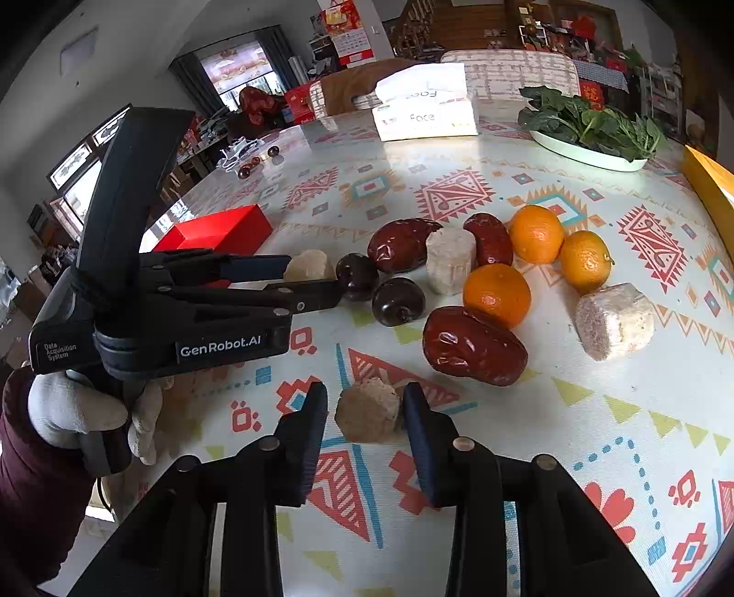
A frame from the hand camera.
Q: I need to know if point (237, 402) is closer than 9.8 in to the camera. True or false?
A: true
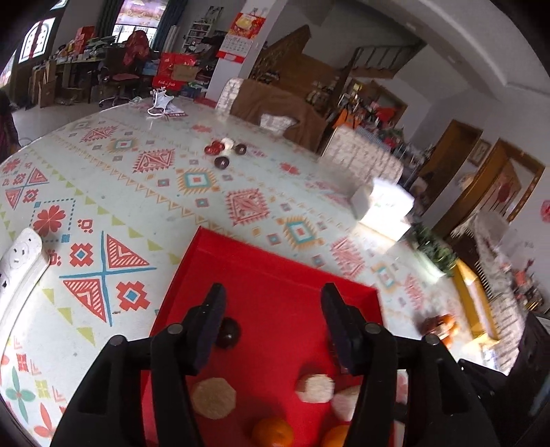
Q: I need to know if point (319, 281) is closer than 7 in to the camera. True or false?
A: false
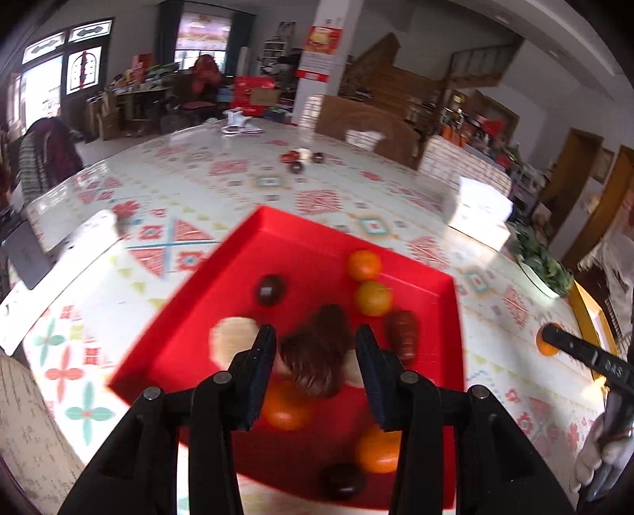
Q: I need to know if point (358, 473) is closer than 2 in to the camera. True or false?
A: false
